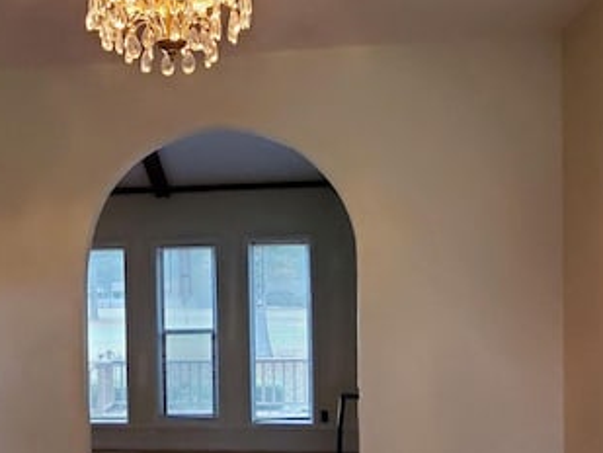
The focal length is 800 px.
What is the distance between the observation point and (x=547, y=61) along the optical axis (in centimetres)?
382

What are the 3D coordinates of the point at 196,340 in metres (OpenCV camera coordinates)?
(-0.98, 1.06, 7.34)

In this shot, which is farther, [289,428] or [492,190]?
[289,428]

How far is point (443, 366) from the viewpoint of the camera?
12.2ft

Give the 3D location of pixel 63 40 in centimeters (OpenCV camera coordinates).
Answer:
(-103, -81, 347)

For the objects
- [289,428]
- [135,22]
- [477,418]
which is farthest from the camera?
[289,428]

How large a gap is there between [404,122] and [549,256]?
0.88 m

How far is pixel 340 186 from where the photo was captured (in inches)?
149

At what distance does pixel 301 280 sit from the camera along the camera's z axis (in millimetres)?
7363

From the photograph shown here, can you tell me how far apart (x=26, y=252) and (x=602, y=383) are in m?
2.60

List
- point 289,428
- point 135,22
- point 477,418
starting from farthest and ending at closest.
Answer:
point 289,428, point 477,418, point 135,22

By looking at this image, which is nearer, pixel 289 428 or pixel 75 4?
pixel 75 4

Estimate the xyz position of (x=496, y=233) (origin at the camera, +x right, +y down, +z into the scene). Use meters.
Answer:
(0.86, 0.04, 3.77)

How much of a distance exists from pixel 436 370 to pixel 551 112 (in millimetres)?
1250

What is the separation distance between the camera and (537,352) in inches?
147

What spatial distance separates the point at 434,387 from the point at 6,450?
6.78 feet

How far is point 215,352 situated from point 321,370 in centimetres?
97

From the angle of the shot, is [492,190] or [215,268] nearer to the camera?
[492,190]

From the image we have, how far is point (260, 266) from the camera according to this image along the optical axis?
738cm

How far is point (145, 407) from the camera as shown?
724 centimetres

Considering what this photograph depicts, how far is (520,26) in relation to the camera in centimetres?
367

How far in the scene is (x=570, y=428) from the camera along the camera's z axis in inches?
142

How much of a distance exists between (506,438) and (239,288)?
393 centimetres
